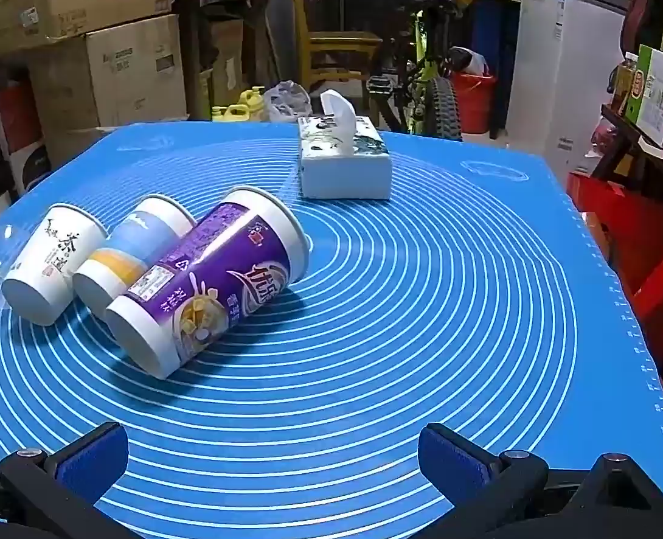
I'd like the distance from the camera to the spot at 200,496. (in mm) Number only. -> 200
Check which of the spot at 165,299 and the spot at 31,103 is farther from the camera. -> spot at 31,103
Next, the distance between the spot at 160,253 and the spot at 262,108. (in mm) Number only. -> 1656
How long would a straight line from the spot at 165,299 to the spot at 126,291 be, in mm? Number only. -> 27
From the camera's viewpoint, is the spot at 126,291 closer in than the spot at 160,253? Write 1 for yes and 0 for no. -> 1
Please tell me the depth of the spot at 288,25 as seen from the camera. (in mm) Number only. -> 2143
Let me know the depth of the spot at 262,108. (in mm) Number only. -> 1802
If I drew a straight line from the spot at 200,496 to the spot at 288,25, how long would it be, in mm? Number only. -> 2400
